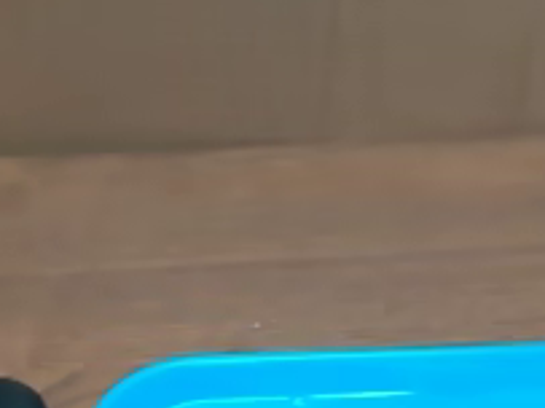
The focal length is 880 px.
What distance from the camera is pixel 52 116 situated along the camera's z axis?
0.59 meters

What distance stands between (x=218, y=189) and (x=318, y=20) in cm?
13.2

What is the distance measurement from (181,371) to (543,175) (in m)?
0.33

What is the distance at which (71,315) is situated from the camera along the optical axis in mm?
427

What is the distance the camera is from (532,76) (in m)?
0.65

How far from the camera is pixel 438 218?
537 millimetres

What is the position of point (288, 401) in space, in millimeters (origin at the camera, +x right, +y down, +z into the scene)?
(6, 84, 372)

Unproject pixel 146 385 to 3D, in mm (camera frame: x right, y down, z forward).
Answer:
(-53, 75, 357)

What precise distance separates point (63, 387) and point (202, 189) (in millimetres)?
212

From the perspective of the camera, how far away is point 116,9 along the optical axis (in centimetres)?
56.3

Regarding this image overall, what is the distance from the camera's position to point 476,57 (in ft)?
2.07

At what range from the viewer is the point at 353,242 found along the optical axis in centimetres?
50.5

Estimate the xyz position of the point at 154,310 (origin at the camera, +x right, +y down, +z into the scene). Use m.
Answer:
(-0.060, 0.054, 0.436)

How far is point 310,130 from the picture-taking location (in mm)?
633

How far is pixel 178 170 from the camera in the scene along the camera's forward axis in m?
0.59

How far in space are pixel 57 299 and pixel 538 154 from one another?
357mm
